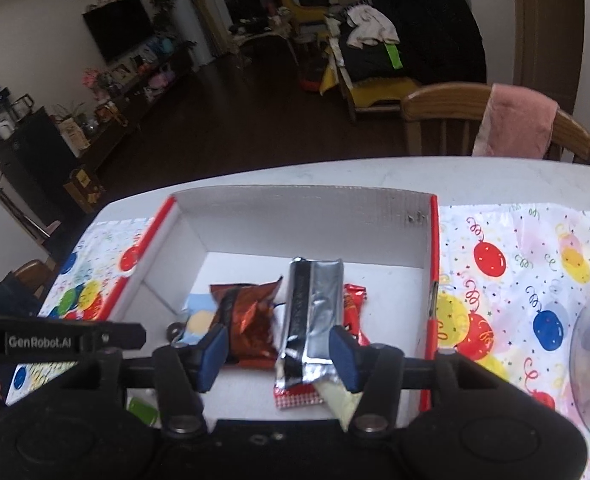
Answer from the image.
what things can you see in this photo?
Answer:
snack packets, open box, table, chair, tv, robot gripper
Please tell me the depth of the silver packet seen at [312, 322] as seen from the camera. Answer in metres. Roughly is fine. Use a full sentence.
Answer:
Looking through the camera, the silver packet seen at [312, 322] is about 0.23 metres away.
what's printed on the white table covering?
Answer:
colourful balloons and confetti
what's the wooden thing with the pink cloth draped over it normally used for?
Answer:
it's a chair, so it's for sitting on.
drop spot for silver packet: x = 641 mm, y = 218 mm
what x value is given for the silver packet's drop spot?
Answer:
the x value given is 641 mm.
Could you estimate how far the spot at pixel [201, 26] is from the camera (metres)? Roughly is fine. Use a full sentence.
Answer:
Seen from the camera, the spot at pixel [201, 26] lies at a depth of 3.64 metres.
